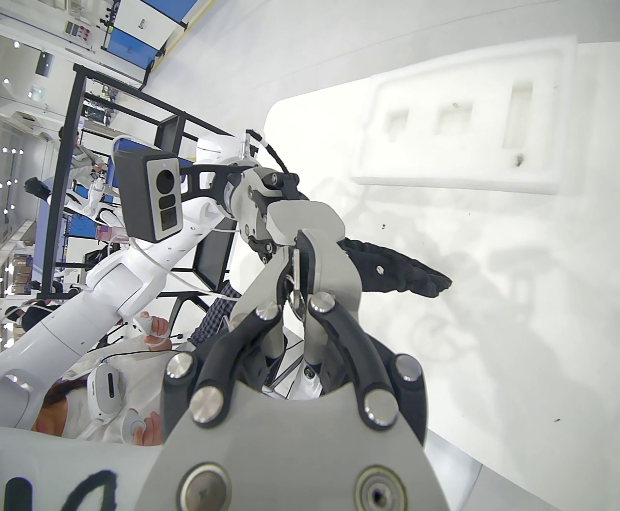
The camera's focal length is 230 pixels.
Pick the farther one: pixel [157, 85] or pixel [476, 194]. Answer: pixel [157, 85]
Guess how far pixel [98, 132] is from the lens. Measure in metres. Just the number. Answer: 4.04
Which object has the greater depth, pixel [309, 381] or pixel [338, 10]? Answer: pixel [338, 10]
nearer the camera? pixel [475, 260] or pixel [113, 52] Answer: pixel [475, 260]
